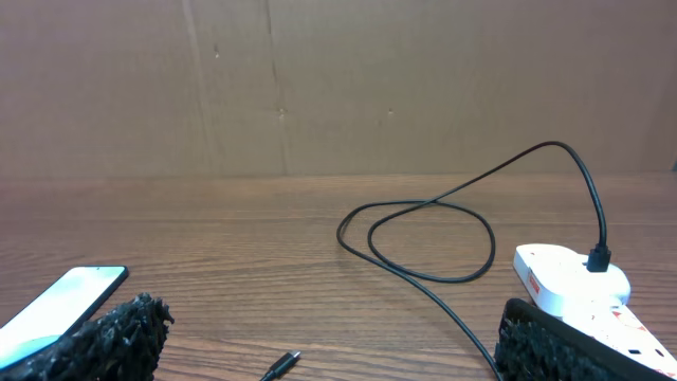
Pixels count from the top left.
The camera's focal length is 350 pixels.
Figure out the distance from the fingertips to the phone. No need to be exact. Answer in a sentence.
The straight-line distance between the gripper tips and the phone is 40 cm.

